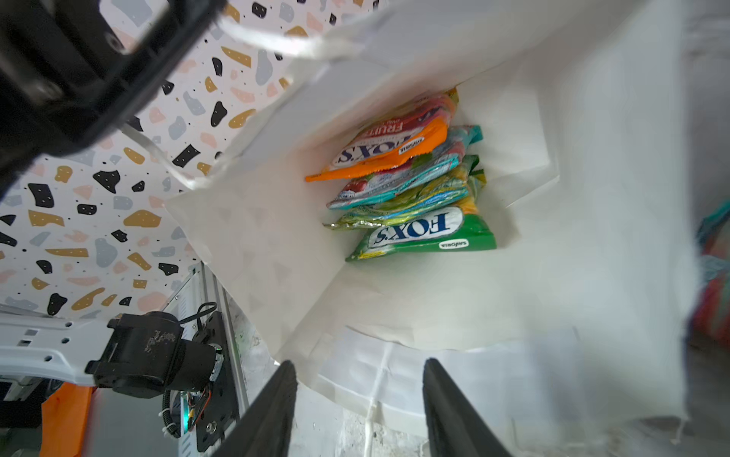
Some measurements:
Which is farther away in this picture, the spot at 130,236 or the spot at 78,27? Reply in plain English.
The spot at 130,236 is further away.
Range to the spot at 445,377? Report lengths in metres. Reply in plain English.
Somewhere near 0.08 m.
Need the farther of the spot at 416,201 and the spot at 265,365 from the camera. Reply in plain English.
The spot at 265,365, I'd say.
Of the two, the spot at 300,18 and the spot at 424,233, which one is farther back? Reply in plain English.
I think the spot at 300,18.
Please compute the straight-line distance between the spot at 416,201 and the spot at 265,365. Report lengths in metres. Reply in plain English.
It comes to 0.31 m.
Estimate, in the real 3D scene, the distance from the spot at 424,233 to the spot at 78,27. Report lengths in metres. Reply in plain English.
It comes to 0.22 m.
